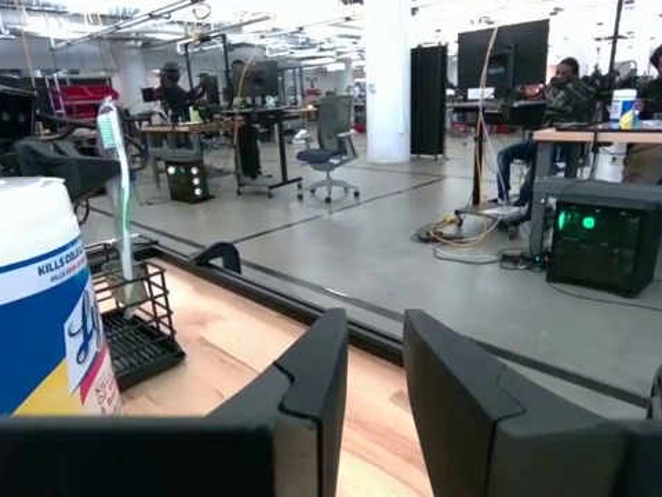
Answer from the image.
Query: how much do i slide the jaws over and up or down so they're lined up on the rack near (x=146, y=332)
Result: 21.4 centimeters to the left and 19.8 centimeters down should do it.
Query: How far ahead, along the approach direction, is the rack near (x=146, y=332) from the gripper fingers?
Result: About 32.3 centimeters.
